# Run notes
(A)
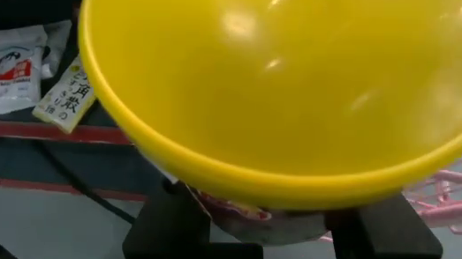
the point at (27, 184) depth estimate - 110.5 cm
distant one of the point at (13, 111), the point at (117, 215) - The point at (117, 215)
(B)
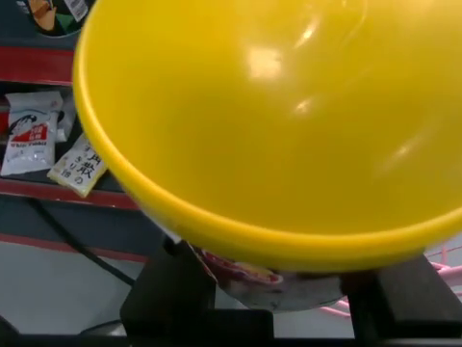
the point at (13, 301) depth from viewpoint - 116.9 cm
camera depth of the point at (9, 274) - 121.2 cm
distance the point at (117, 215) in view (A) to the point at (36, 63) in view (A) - 58.8 cm
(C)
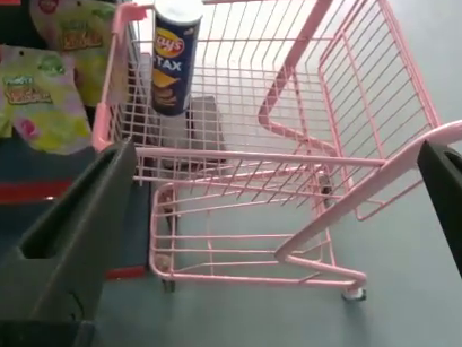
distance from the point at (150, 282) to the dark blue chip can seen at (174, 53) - 79.3 cm
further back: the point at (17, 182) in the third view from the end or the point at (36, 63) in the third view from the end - The point at (17, 182) in the third view from the end
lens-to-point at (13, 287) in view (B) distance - 119.1 cm
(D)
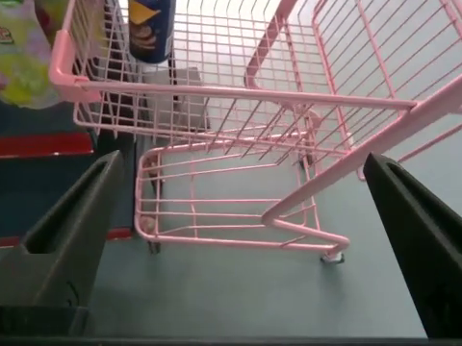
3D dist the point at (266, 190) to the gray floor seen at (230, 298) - 37.7 cm
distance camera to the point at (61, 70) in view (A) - 73.0 cm
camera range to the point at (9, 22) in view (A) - 82.2 cm
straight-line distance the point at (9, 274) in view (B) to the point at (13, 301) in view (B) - 10.3 cm
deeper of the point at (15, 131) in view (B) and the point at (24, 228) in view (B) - The point at (24, 228) in view (B)
